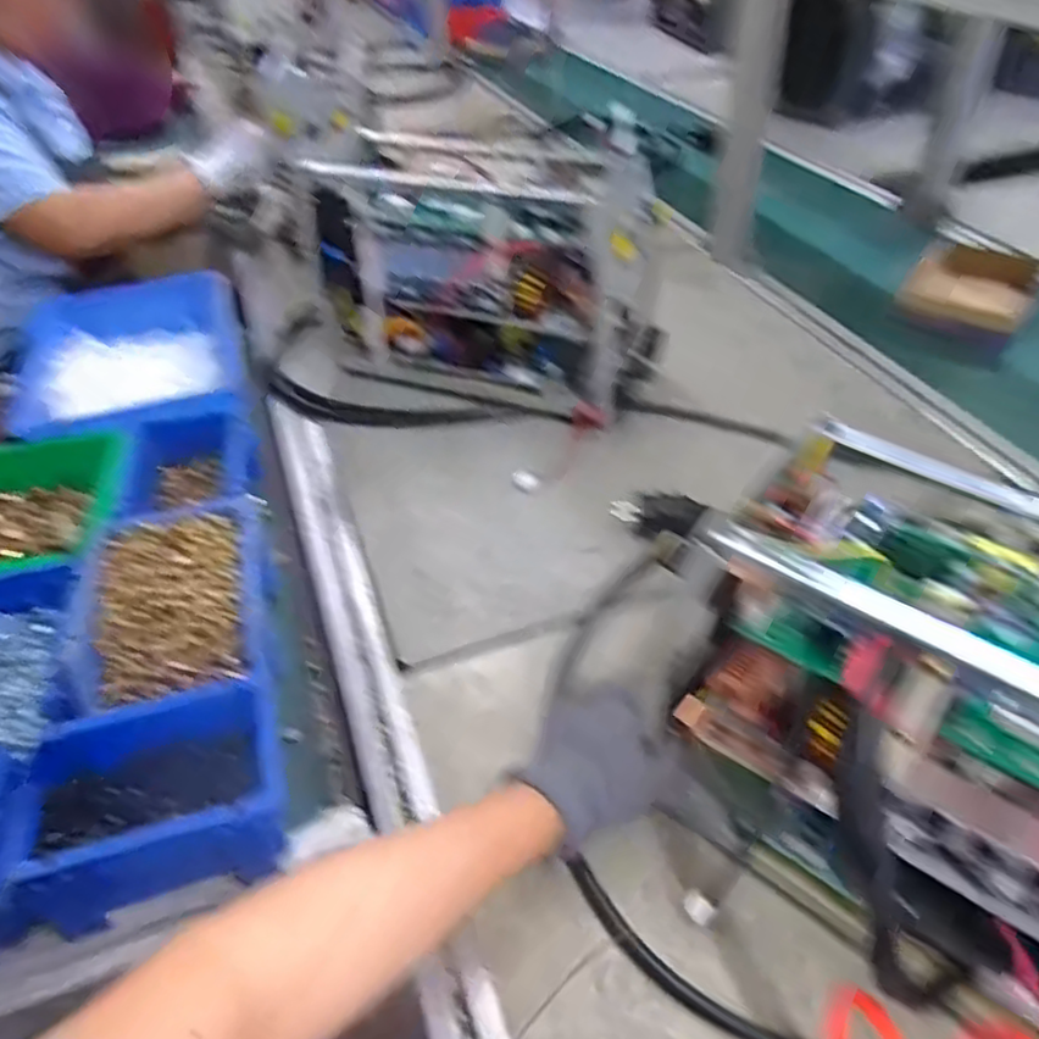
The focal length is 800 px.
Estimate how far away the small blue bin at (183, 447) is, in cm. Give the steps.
Edges: (125, 481), (258, 458)
Actual size: about 12.2 cm
Apparent size = sqrt((258 - 125)^2 + (481 - 458)^2) = 135 px
Depth = focal length * actual size / apparent size = 800 * 12.2 / 135 = 72.3 cm
